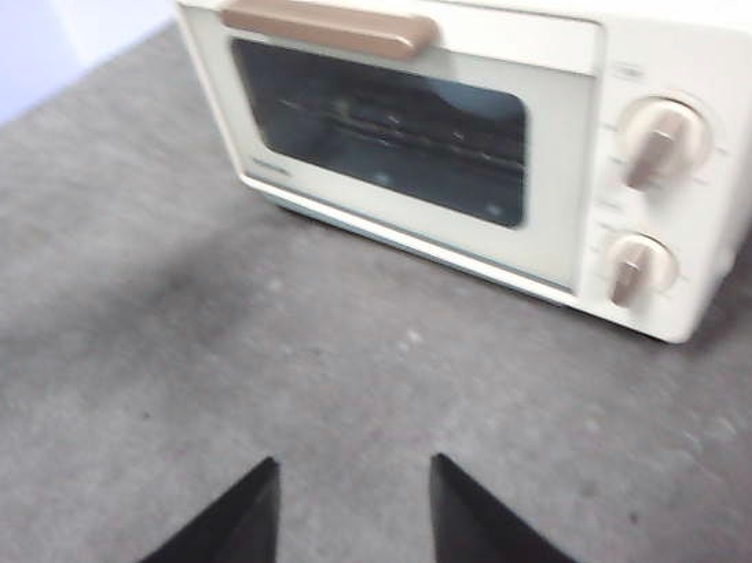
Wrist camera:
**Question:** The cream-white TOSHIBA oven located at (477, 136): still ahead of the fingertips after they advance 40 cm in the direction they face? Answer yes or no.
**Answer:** No.

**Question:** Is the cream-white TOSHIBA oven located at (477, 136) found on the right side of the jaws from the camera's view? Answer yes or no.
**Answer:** Yes.

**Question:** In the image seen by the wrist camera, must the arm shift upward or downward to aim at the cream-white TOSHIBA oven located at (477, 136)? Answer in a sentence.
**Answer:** It's up.

